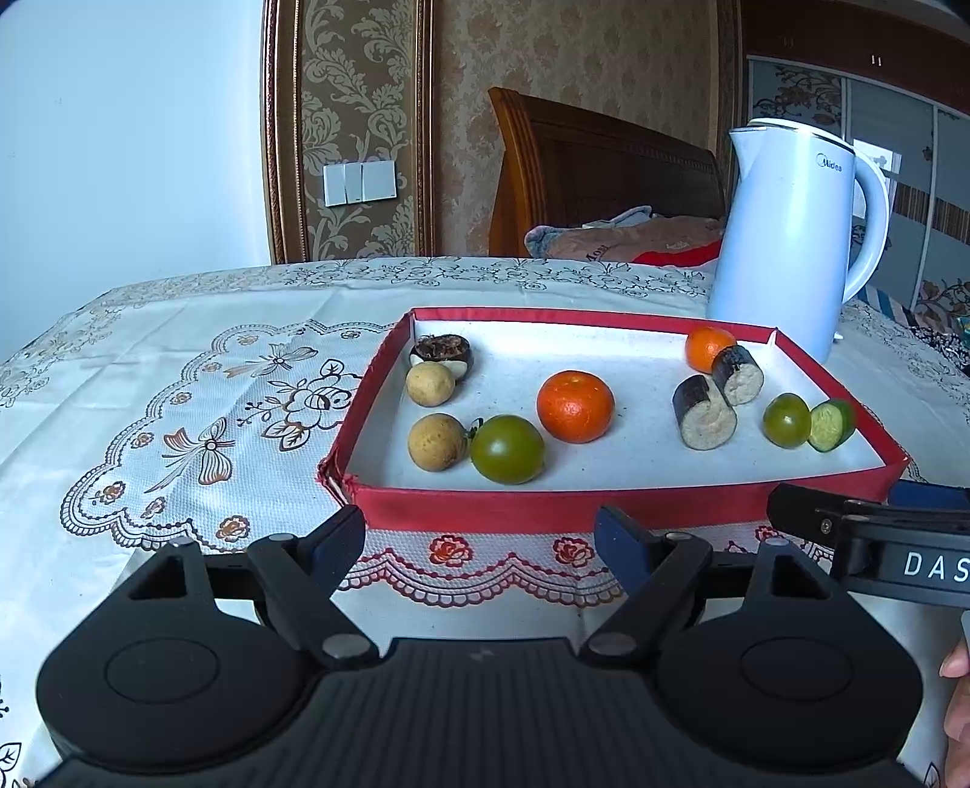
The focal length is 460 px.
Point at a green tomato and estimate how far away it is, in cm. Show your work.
Position in the image: (507, 453)
Endpoints: (470, 449), (544, 449)
Apparent size = 544 − 470 = 74 px
True size ≈ 3.5 cm
Depth = focal length × true size ÷ apparent size = 460 × 3.5 ÷ 74 = 21.8 cm
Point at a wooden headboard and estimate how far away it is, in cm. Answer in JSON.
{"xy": [574, 165], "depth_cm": 123.7}
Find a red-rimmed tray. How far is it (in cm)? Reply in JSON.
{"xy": [638, 469], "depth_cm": 23.3}
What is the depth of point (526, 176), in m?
1.102
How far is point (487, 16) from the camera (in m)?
0.923
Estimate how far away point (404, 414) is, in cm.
27.3
